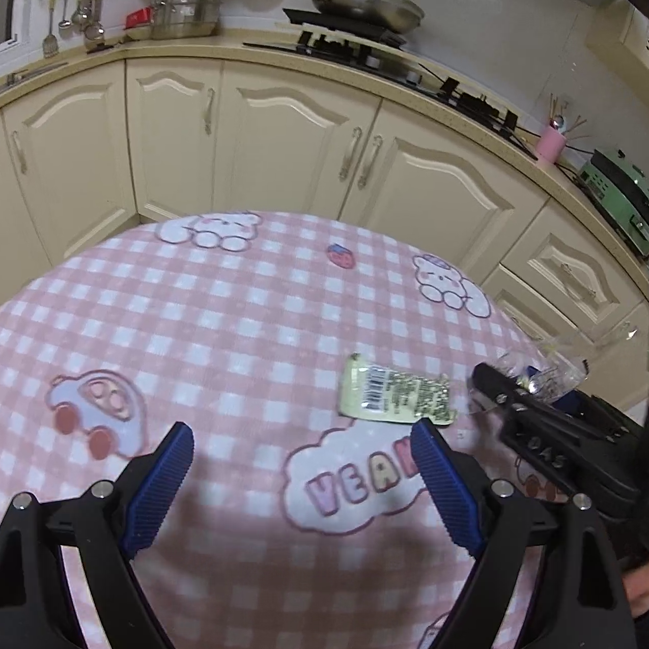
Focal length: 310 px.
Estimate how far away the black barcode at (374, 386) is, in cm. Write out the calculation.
Physical span ≈ 2.6 cm
Edges: (371, 410), (378, 366)
Span in pixels = √((378 − 371)² + (410 − 366)²) = 45 px
Distance = focal length × physical span / span in pixels = 310 × 2.6 / 45 = 17.9 cm
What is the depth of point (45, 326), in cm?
15.1
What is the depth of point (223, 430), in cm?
14.8
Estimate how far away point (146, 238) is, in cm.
20.3
